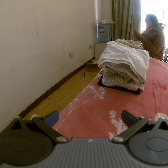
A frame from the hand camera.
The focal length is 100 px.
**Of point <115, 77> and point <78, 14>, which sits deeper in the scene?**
point <78, 14>

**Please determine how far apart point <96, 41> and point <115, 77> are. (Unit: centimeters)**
149

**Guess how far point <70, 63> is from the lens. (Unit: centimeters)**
135

